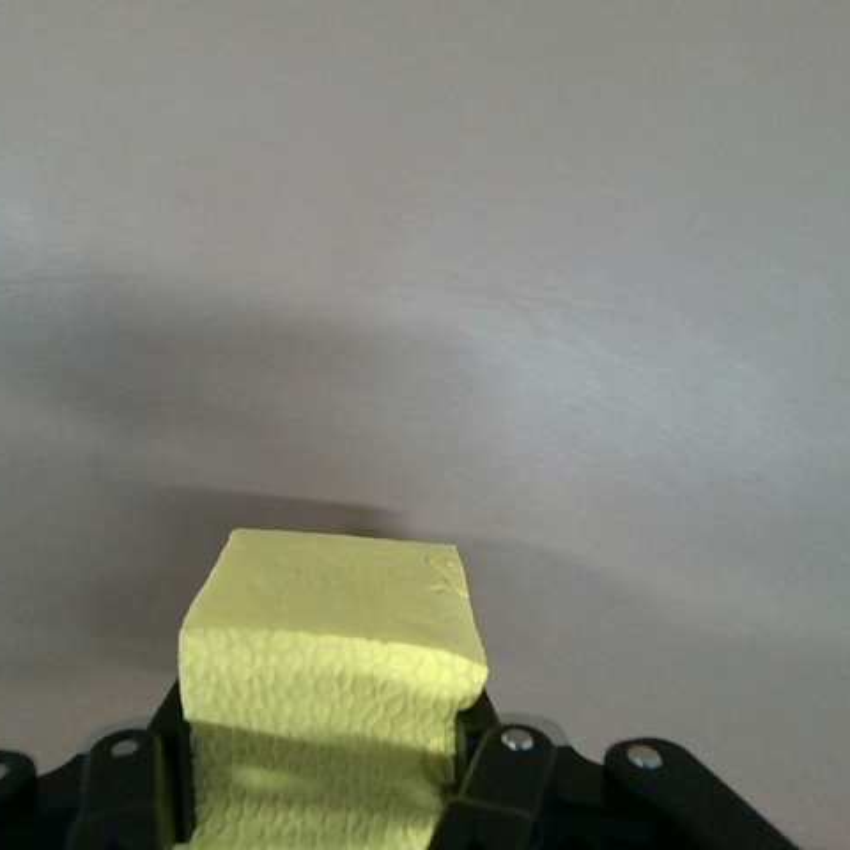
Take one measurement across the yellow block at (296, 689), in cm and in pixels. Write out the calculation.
Physical size ≈ 5.3 cm
Opposite edges: (181, 689), (480, 689)
Size in pixels = 480 - 181 = 299 px
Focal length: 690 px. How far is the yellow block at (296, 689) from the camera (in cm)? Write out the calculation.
Depth = focal length * physical size / size in pixels = 690 * 5.3 / 299 = 12.2 cm
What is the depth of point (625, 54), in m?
0.21
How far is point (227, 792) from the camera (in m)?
0.12
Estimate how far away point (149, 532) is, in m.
0.23
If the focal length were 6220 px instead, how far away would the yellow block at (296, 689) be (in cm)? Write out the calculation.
Depth = focal length * physical size / size in pixels = 6220 * 5.3 / 299 = 110.3 cm
